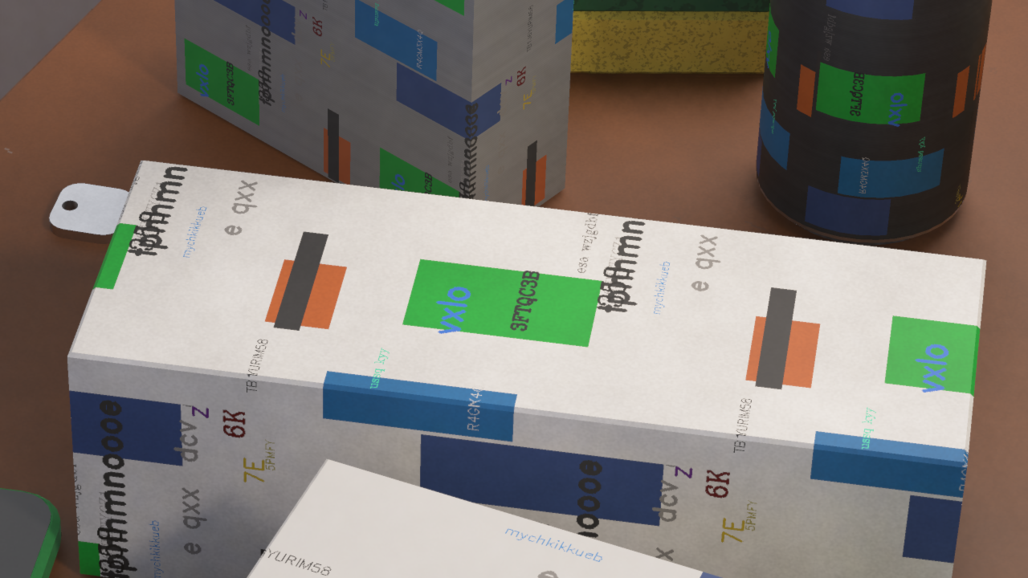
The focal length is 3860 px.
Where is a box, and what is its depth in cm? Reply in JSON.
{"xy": [516, 378], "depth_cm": 81.2}
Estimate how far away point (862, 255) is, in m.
0.847
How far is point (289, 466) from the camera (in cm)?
82.4
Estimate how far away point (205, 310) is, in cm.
82.6
